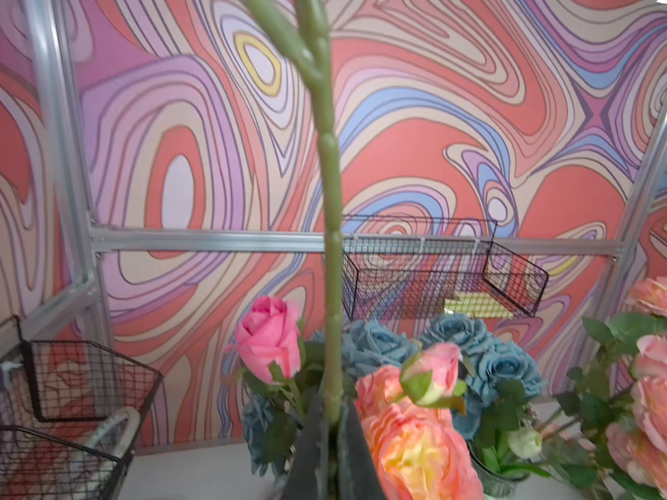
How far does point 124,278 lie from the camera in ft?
1.818

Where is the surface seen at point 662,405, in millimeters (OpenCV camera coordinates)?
(314, 139, 295)

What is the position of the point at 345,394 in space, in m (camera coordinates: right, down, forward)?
(0.012, 0.132, 0.296)

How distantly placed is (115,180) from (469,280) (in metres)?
0.762

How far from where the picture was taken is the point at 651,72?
2.210 ft

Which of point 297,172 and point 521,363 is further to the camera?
point 297,172

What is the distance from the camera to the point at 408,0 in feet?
1.783

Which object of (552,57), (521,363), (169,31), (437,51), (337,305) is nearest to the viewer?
(337,305)

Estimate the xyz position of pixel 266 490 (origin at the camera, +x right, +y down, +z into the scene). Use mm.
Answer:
(-133, 446, 601)

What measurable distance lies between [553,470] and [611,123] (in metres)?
0.709

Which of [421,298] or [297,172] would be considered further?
[421,298]

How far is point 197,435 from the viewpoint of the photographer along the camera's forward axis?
0.694m

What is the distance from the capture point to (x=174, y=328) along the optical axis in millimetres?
608

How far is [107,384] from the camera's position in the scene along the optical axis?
0.581 meters

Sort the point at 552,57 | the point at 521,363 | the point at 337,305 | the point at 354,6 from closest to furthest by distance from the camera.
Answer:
the point at 337,305
the point at 521,363
the point at 354,6
the point at 552,57

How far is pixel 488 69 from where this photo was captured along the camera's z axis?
611mm

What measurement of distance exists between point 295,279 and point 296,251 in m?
0.060

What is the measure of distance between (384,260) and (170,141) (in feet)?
1.551

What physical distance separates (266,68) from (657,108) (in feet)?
2.910

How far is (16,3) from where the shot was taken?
14.39 inches

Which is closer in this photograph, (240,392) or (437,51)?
(437,51)

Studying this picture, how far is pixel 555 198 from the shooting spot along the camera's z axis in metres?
0.730

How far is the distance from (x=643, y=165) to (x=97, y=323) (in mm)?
1237
